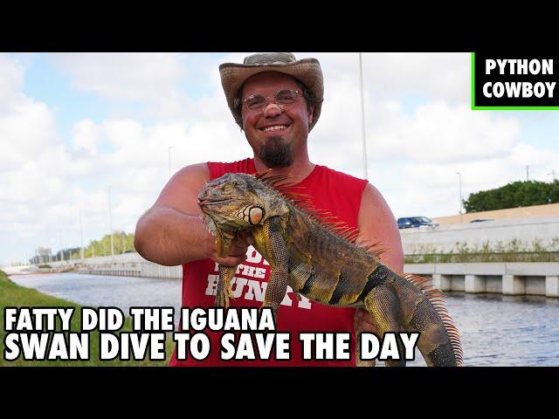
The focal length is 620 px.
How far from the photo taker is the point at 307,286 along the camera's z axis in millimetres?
3025

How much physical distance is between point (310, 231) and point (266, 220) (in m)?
0.36

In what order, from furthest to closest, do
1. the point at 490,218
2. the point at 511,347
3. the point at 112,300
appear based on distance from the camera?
1. the point at 490,218
2. the point at 112,300
3. the point at 511,347

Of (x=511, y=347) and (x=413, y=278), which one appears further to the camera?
(x=511, y=347)

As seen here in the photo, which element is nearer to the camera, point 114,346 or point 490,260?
point 114,346

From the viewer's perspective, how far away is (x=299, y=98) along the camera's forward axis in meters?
3.56

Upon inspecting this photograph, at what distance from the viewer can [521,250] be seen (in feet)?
119

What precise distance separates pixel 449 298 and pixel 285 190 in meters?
32.7

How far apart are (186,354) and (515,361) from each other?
53.5 ft

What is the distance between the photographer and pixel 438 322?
3.29 meters

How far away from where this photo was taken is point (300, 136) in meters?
3.55

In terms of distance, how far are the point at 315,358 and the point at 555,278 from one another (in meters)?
28.9

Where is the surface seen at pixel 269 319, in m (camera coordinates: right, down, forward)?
(-0.05, 0.55, 3.10)

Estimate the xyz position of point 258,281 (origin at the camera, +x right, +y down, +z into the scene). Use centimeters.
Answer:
(-12, 42, 364)

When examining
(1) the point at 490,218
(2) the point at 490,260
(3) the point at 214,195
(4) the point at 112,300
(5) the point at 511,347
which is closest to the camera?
(3) the point at 214,195

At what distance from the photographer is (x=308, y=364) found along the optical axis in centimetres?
361

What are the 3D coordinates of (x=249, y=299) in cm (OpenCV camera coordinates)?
(-18, 53, 363)

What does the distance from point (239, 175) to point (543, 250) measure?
34.1 meters

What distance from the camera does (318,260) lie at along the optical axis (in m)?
3.07

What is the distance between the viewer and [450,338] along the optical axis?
336 centimetres

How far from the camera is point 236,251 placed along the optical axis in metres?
2.77

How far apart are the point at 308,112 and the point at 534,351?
1859 cm

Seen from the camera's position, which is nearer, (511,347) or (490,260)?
(511,347)
